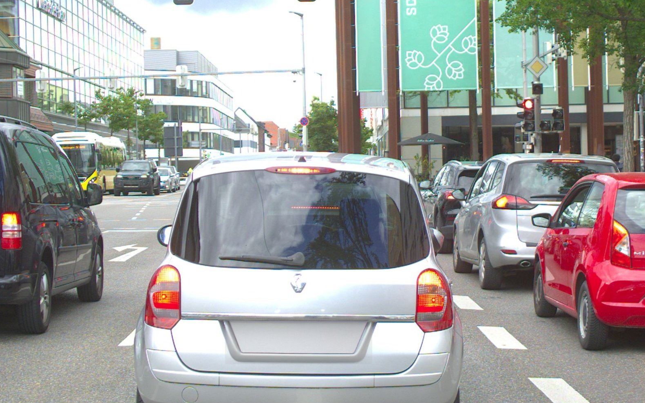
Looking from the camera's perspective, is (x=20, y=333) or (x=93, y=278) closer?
(x=20, y=333)

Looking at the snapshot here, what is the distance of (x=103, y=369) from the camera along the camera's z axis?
33.4 ft

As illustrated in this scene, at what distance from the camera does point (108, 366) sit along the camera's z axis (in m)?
10.3

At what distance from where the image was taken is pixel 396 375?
262 inches

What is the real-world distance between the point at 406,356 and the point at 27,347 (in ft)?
18.5

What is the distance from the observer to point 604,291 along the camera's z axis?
1109 cm

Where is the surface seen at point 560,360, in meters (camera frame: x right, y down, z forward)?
(1.89, 1.25, 11.08)

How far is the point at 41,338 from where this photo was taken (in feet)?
38.8

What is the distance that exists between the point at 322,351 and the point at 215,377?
1.74 ft

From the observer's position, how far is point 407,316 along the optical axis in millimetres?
6720

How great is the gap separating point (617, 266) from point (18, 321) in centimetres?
496

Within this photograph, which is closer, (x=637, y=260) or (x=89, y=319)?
(x=637, y=260)

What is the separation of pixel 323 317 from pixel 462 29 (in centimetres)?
5888

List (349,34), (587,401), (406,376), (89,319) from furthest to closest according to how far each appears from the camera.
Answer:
(349,34)
(89,319)
(587,401)
(406,376)

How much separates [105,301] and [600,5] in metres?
13.4

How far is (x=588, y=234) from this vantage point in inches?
474

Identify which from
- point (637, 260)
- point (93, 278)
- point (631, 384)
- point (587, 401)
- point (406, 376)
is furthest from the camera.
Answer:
point (93, 278)

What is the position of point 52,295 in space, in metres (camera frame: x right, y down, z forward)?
(-2.33, 0.81, 12.07)

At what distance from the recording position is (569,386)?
9.76 m

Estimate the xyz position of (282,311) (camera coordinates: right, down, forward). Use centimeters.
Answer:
(-19, 52, 670)

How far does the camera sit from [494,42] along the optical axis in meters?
64.9

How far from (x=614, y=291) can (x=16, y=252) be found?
4.75 meters

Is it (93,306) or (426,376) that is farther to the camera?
(93,306)
